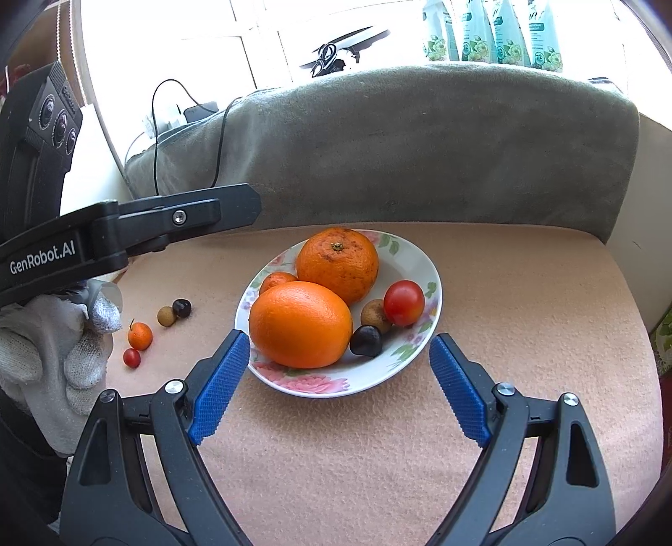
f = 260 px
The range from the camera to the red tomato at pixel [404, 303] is 17.4 centimeters.
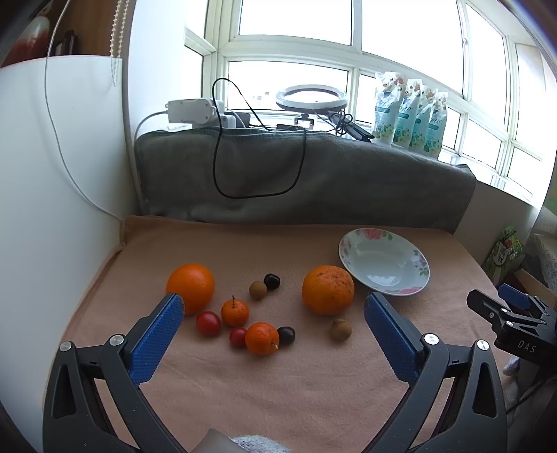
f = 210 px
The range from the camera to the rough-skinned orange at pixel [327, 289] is 25.7 centimeters.
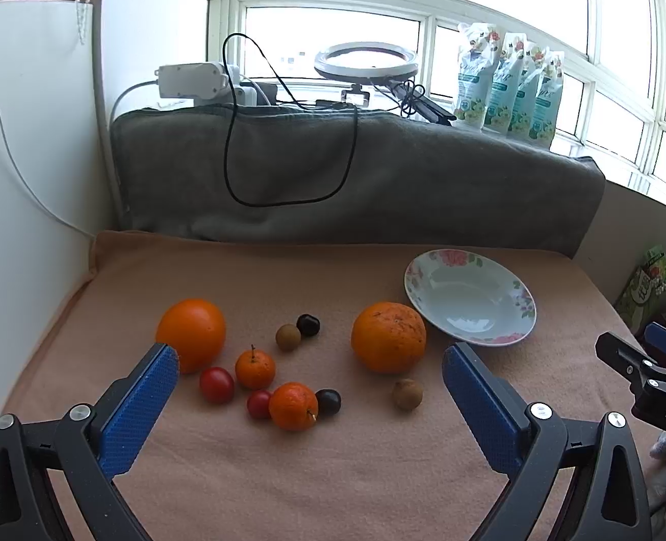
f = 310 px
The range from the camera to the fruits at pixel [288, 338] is 30.4 centimeters.
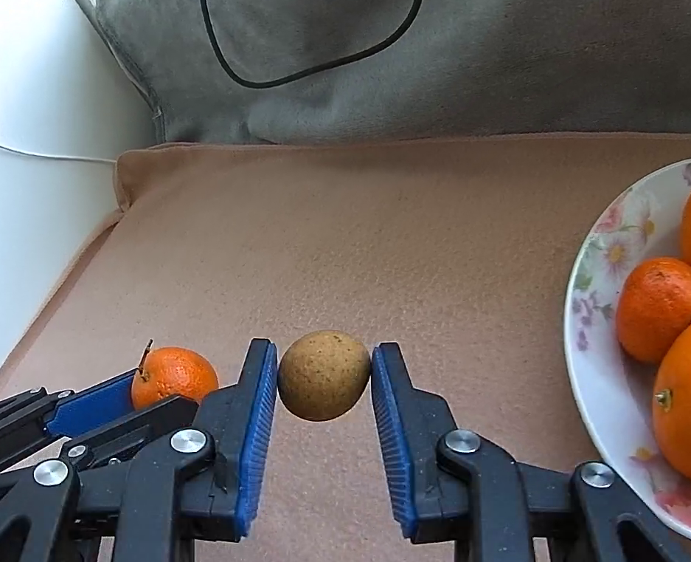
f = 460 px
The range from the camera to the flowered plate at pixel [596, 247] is 17.6 centimeters.
